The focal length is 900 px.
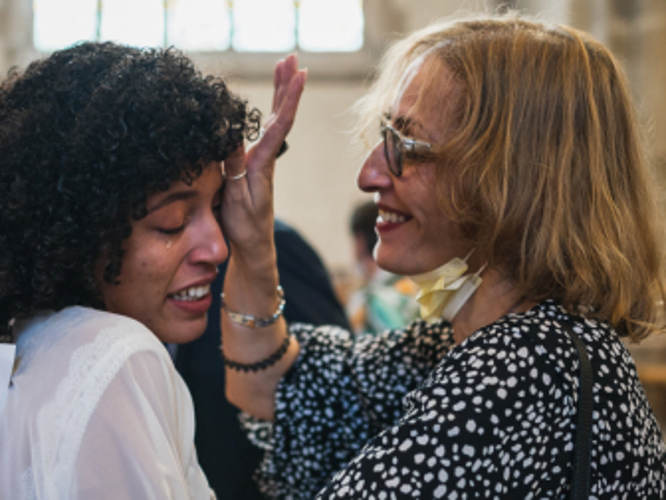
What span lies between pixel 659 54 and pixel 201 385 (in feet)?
18.5

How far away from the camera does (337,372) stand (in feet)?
4.76

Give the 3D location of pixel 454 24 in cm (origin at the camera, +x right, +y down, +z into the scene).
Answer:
(16, -29, 117)

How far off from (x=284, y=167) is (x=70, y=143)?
8597 millimetres

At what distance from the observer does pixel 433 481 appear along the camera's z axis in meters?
0.87

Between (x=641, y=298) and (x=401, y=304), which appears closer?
(x=641, y=298)

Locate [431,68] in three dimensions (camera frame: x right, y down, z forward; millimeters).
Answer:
(122, -228, 1134)

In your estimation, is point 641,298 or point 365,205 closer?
point 641,298

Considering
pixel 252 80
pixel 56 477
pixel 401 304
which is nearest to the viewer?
pixel 56 477

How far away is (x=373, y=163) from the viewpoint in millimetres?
1185

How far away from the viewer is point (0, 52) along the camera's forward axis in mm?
9471

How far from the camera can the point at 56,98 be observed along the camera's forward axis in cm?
100

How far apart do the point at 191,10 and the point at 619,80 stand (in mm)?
9194

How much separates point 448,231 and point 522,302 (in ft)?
0.42

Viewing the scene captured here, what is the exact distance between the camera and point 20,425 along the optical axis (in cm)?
93

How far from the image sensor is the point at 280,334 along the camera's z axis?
1437 millimetres

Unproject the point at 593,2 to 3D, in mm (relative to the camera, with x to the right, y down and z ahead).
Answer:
(1970, -1873, 6918)

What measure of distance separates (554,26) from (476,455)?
552 millimetres

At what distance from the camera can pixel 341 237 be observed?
31.6ft

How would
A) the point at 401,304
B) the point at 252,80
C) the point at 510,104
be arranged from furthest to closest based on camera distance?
the point at 252,80, the point at 401,304, the point at 510,104

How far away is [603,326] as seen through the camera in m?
1.04

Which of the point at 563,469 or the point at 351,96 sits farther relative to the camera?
the point at 351,96

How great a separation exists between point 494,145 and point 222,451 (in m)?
0.73
